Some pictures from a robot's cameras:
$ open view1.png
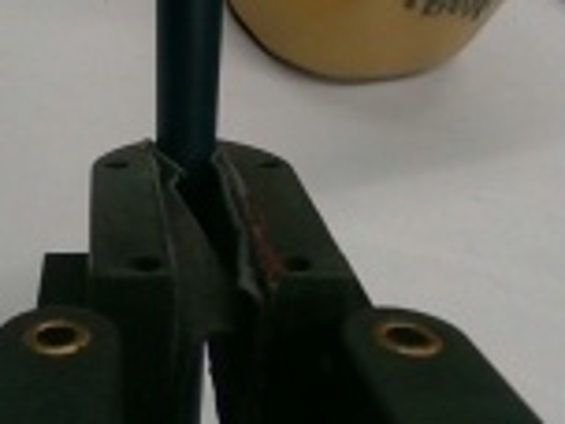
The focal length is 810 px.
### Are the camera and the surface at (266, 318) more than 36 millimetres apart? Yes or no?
Yes

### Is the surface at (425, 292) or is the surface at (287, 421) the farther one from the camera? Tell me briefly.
The surface at (425, 292), by depth.

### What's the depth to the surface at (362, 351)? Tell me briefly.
70 millimetres from the camera.

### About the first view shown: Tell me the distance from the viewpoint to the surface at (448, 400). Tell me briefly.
I'd estimate 66 millimetres.

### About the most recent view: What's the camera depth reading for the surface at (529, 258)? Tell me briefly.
Looks like 220 millimetres.

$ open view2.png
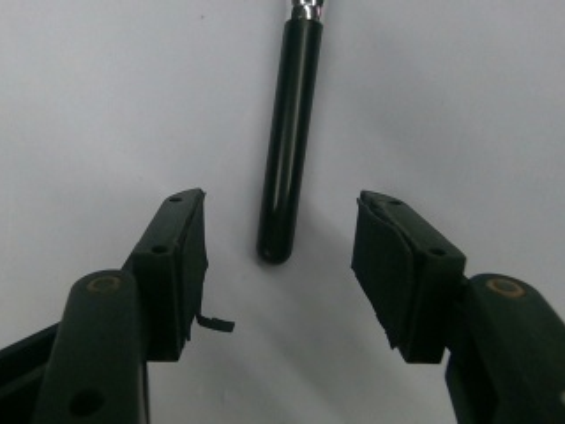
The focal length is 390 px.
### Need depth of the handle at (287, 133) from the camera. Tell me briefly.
Estimated at 117 millimetres.

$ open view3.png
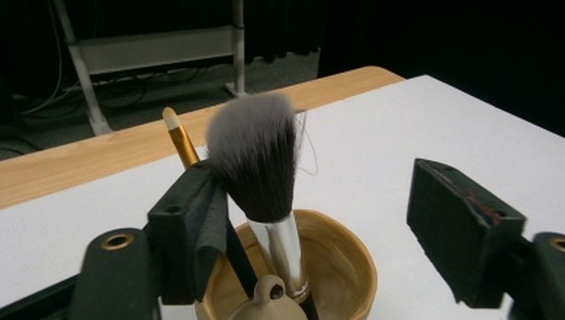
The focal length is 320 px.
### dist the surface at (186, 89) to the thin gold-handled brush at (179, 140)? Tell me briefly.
About 1856 millimetres apart.

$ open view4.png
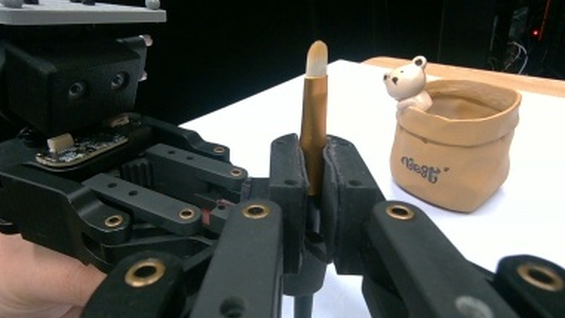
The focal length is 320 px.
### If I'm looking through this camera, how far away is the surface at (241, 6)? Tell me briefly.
1003 millimetres from the camera.

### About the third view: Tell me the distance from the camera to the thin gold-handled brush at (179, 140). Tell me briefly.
About 131 millimetres from the camera.

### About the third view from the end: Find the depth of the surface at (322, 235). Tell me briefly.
I'd estimate 131 millimetres.

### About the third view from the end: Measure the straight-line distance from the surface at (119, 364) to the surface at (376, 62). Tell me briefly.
I get 117 millimetres.

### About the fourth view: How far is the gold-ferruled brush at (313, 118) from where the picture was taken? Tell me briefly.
93 millimetres, roughly.

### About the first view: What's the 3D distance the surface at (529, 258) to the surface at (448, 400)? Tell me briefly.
Looks like 161 millimetres.

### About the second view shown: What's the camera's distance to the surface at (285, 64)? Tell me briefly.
116 millimetres.

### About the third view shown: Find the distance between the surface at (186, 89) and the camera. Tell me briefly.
Close to 1866 millimetres.

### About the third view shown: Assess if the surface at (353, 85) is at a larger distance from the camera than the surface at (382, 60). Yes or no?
No

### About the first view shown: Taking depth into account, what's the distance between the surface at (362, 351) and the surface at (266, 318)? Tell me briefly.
roughly 8 millimetres

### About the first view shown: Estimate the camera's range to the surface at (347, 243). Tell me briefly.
It's about 197 millimetres away.

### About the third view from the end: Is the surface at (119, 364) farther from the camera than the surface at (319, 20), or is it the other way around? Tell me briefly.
Farther: the surface at (319, 20)

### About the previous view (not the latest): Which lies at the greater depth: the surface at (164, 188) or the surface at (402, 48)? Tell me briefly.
The surface at (402, 48) is more distant.

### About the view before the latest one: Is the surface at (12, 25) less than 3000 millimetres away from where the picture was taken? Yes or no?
Yes

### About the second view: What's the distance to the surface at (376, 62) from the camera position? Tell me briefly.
Approximately 128 millimetres.

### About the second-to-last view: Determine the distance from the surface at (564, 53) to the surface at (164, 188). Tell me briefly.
Somewhere around 971 millimetres.

